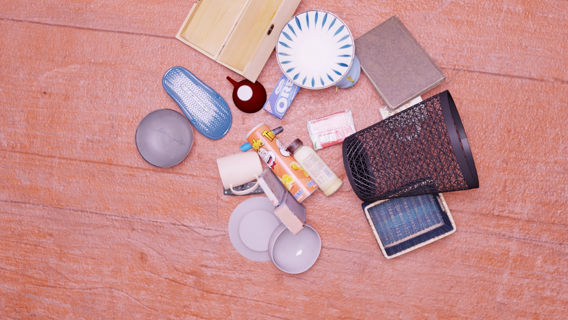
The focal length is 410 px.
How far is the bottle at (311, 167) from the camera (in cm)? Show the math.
Edge pixels: (292, 142), (336, 190)
Physical span ≈ 16.5 cm
Apparent span = √((336 − 292)² + (190 − 142)²) = 65 px
Depth = focal length × physical span / apparent span = 410 × 16.5 / 65 = 104.1 cm
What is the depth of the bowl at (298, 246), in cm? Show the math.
Edge pixels: (268, 248), (320, 248)
Physical span ≈ 13.3 cm
Apparent span = 320 − 268 = 52 px
Depth = focal length × physical span / apparent span = 410 × 13.3 / 52 = 104.9 cm
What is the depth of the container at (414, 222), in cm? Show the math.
Edge pixels: (372, 232), (446, 203)
Physical span ≈ 19.6 cm
Apparent span = √((446 − 372)² + (232 − 203)²) = 79 px
Depth = focal length × physical span / apparent span = 410 × 19.6 / 79 = 101.7 cm
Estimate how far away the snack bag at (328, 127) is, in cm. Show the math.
Edge pixels: (309, 136), (353, 122)
Physical span ≈ 11.6 cm
Apparent span = √((353 − 309)² + (136 − 122)²) = 46 px
Depth = focal length × physical span / apparent span = 410 × 11.6 / 46 = 103.4 cm
